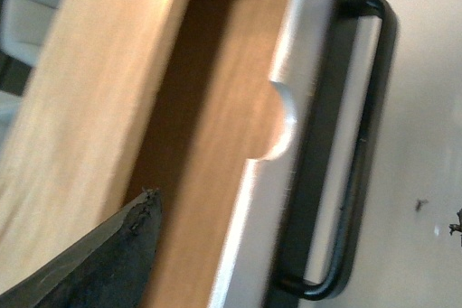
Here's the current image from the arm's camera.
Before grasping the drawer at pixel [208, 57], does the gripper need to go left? yes
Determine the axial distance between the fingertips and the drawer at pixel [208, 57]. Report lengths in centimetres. 25.2 cm
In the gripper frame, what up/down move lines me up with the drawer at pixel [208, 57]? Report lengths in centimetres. down: 4.2 cm
